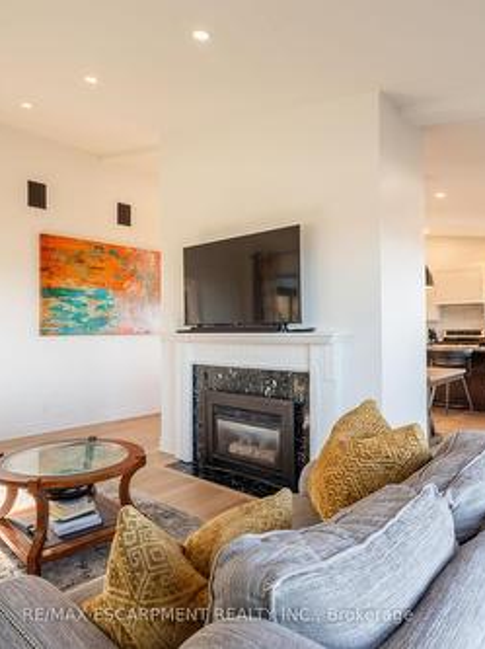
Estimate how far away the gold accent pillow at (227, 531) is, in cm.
105.3
